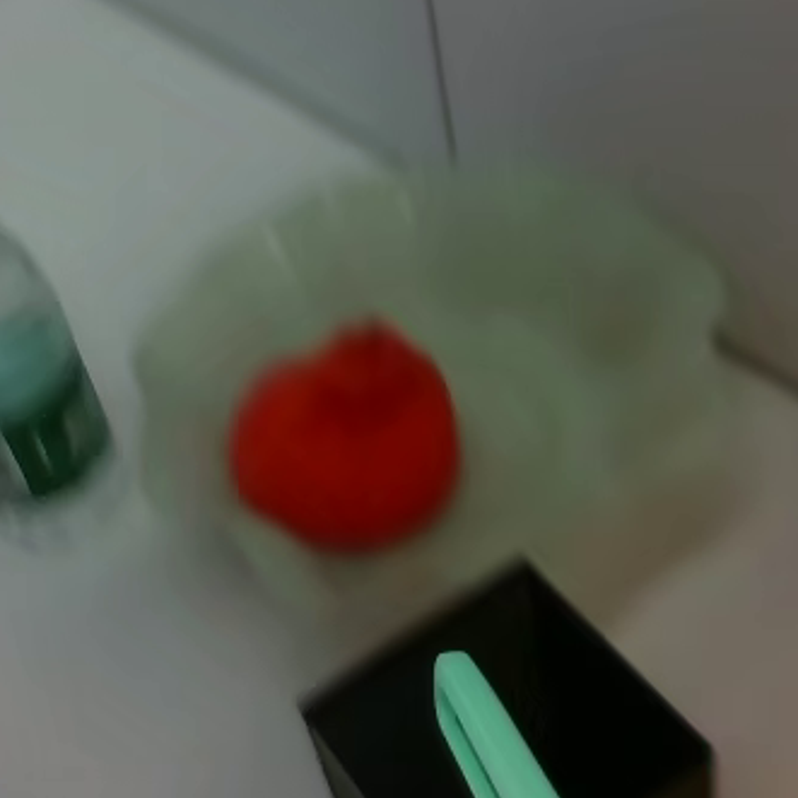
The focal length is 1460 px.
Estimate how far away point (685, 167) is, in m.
0.523
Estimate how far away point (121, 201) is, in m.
0.732
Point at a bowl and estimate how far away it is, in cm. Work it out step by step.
Pixel: (553, 384)
Opposite edges: (154, 505), (684, 243)
Size in pixels = √((684 - 154)² + (505 - 243)²) = 591 px
Real size ≈ 21.5 cm
Distance = focal length × real size / size in pixels = 1460 × 21.5 / 591 = 53.1 cm
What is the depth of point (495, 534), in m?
0.525
